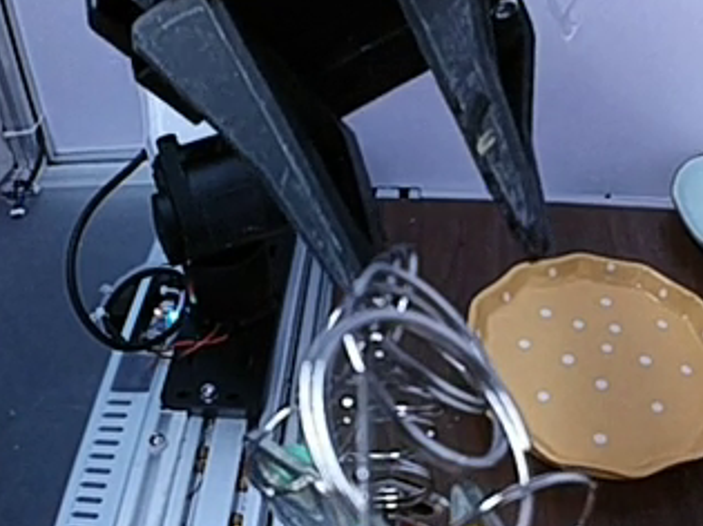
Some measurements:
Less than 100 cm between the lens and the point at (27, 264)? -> Yes.
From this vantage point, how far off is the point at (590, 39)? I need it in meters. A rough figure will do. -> 0.62 m from the camera.
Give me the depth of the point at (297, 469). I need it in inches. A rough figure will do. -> Looks like 4 in.
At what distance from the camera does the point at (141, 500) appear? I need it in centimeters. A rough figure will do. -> The point at (141, 500) sits about 44 cm away.
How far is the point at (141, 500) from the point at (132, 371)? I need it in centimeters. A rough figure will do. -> Estimated: 11 cm.
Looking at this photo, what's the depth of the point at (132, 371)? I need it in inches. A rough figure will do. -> Roughly 20 in from the viewpoint.
